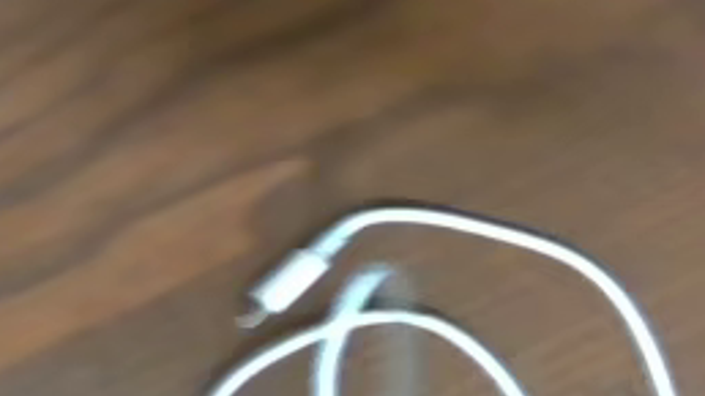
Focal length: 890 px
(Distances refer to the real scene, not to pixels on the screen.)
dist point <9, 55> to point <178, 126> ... 49 mm
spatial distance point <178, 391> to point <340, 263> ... 52 mm
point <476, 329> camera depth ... 229 mm
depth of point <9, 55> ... 223 mm
